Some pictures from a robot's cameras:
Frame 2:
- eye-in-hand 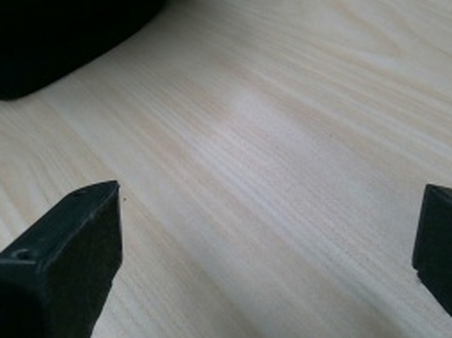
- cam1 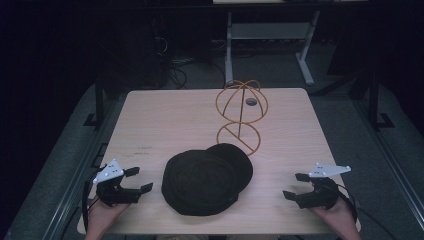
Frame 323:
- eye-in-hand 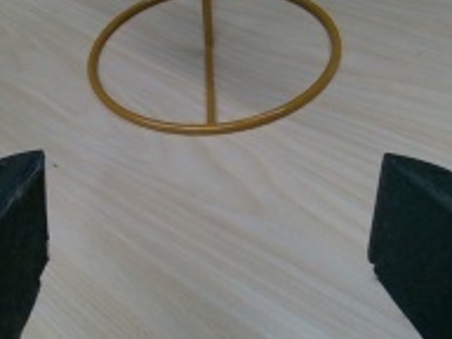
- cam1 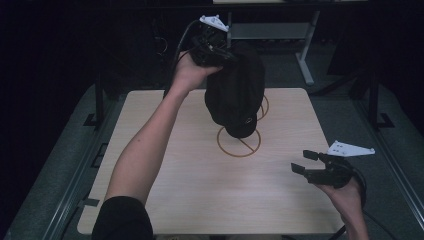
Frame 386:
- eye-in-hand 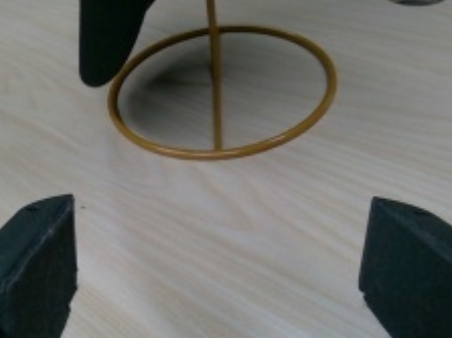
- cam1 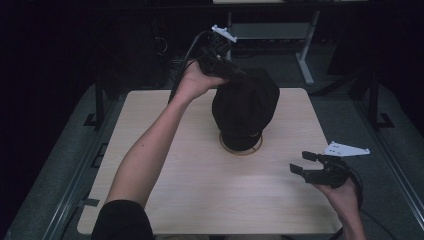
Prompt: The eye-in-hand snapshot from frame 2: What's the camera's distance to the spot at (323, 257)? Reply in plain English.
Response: Depth: 129 millimeters.

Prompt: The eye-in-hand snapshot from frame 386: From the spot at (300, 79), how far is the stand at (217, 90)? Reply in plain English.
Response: Just about 57 millimeters.

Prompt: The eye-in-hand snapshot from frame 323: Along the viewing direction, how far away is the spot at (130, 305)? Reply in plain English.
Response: Somewhere near 213 millimeters.

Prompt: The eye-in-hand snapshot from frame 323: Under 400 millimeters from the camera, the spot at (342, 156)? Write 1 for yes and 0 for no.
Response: 1

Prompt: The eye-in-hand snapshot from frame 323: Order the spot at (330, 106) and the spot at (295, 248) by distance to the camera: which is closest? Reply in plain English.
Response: Looks like the spot at (295, 248).

